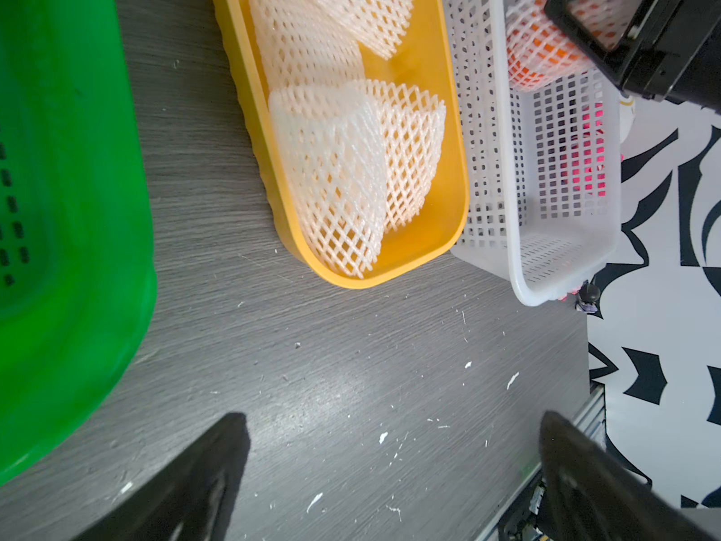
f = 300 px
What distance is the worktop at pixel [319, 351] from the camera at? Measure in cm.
25.6 cm
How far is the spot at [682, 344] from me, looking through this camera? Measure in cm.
50.4 cm
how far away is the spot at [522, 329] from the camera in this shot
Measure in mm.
439 mm
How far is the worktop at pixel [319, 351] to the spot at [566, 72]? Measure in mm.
300 mm
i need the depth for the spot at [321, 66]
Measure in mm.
199 mm
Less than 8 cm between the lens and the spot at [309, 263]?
no
